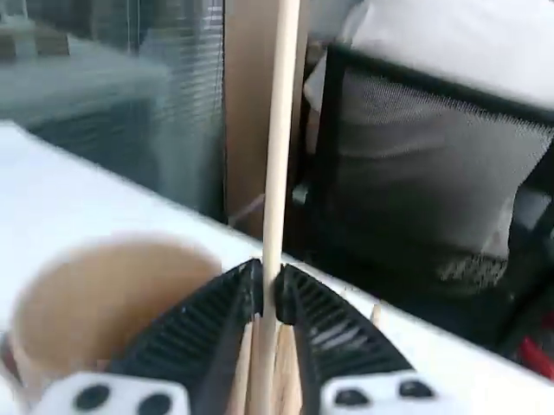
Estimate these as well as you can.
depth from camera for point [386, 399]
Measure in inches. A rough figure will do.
That's 3 in.

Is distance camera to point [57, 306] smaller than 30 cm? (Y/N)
Y

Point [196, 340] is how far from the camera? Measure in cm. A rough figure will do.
Approximately 9 cm.

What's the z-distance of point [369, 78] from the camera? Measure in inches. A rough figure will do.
Roughly 24 in.

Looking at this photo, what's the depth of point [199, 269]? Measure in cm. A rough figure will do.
That's 18 cm.

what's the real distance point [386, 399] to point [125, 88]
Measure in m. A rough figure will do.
Close to 0.91 m.

